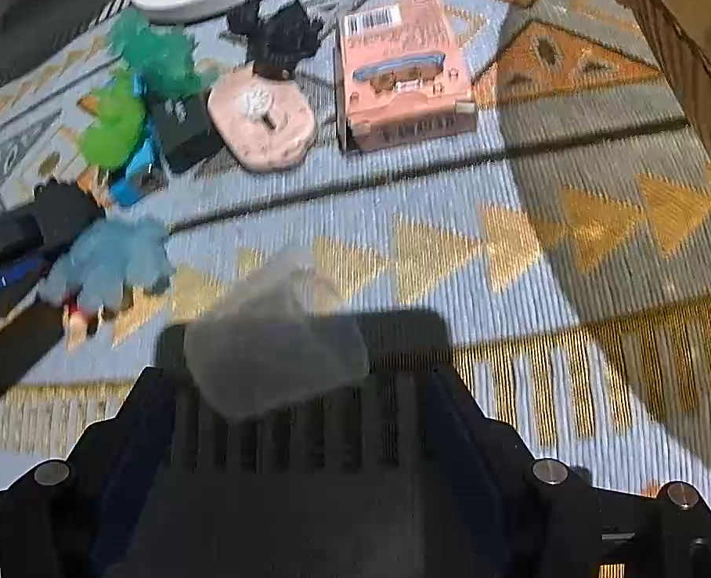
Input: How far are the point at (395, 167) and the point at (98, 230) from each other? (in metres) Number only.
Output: 0.108
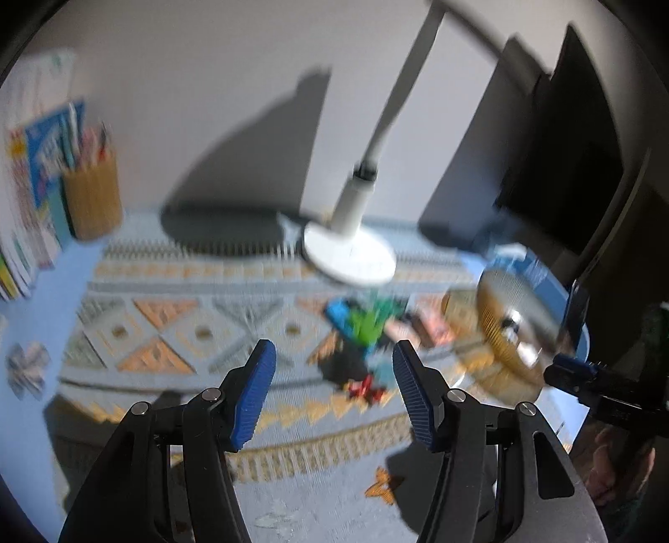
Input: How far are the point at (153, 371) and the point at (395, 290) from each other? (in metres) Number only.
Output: 0.346
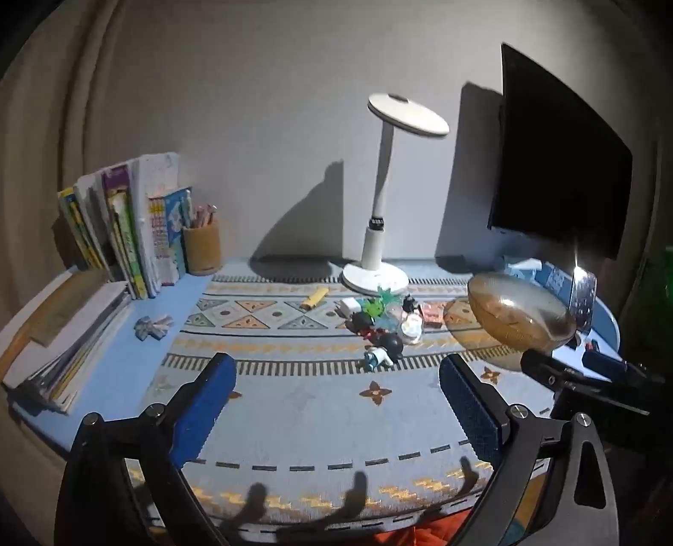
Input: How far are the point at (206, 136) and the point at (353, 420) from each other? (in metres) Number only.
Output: 0.665
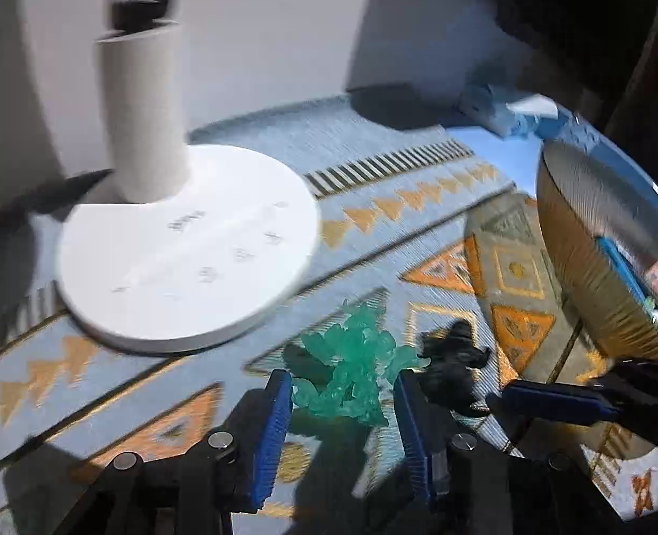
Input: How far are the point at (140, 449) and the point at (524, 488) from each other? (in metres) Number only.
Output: 0.136
